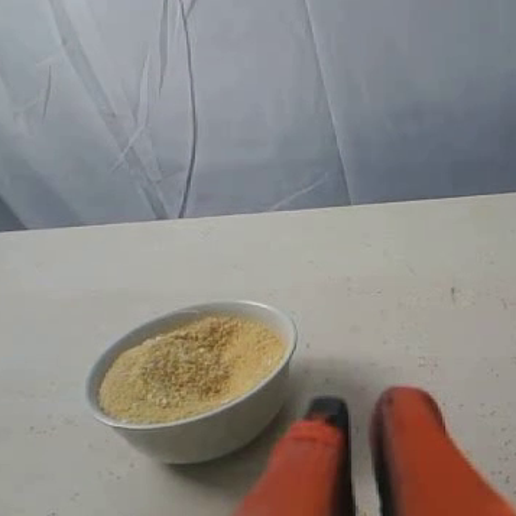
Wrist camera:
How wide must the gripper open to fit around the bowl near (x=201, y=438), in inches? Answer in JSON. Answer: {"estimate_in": 4.3}
